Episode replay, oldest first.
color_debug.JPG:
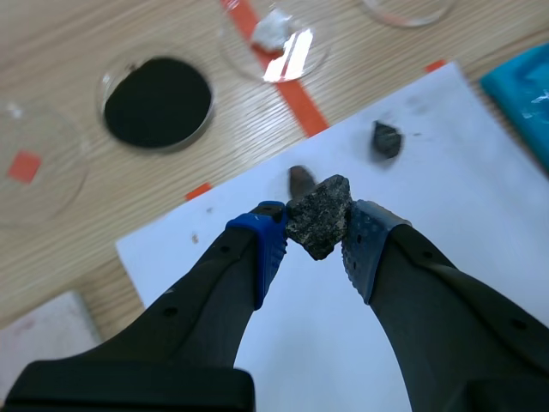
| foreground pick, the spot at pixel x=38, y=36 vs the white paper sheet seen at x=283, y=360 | The white paper sheet seen at x=283, y=360. |
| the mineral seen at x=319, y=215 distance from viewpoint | 0.124 m. |
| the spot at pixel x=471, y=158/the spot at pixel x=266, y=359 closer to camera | The spot at pixel x=266, y=359. |
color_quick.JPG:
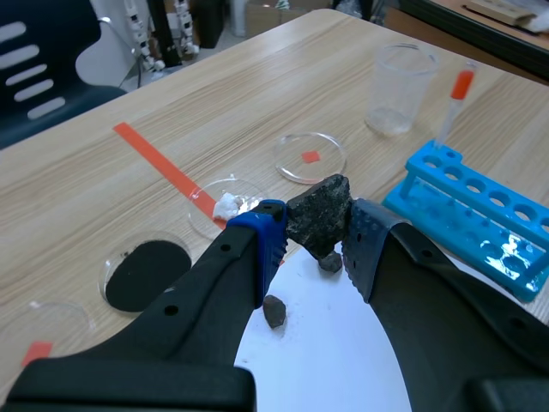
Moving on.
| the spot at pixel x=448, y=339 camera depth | 0.081 m. |
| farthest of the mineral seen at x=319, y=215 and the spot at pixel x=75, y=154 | The spot at pixel x=75, y=154. |
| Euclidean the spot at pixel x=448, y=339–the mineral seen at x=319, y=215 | 0.062 m. |
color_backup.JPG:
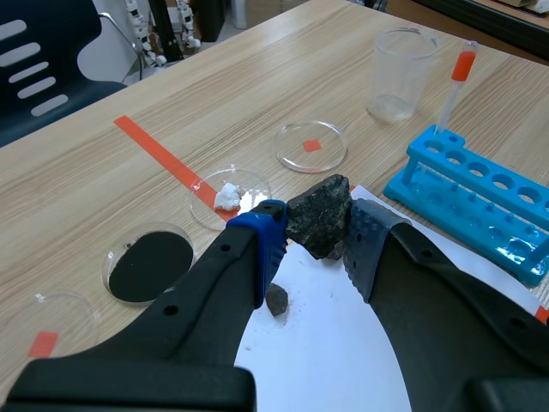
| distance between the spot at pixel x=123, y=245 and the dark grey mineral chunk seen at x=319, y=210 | 0.280 m. |
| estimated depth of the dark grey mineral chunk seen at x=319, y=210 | 0.128 m. |
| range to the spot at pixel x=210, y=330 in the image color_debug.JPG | 0.078 m. |
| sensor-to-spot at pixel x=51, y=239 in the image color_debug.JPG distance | 0.234 m. |
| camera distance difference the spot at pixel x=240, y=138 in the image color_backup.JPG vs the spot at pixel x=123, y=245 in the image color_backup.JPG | 0.099 m. |
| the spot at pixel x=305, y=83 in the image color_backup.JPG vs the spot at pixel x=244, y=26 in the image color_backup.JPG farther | The spot at pixel x=244, y=26 in the image color_backup.JPG. |
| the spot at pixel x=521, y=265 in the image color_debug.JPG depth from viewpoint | 0.243 m. |
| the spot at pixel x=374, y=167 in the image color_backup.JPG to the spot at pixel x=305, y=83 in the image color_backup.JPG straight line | 0.196 m. |
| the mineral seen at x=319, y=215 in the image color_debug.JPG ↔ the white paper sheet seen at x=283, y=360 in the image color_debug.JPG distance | 0.142 m. |
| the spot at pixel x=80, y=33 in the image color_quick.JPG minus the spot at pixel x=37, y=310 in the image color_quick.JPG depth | 0.606 m. |
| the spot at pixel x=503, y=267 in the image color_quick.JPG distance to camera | 0.320 m. |
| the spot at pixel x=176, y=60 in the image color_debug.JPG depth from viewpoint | 0.262 m. |
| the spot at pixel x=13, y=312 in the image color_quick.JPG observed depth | 0.305 m. |
